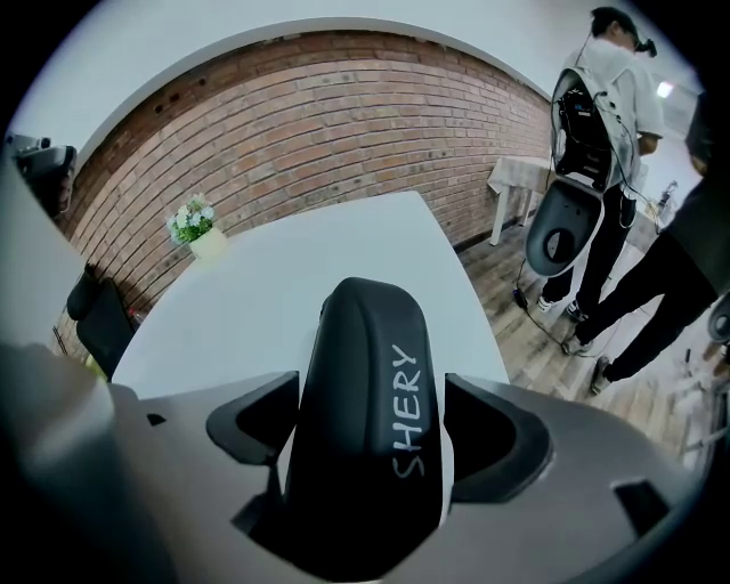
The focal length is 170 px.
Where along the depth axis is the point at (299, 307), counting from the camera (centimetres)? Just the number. 21
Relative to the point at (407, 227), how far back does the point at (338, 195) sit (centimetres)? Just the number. 45
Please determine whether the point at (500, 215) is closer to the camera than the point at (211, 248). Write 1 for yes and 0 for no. 0
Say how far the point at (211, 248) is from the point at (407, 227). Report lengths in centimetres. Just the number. 54
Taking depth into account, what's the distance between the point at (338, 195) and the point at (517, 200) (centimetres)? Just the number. 182
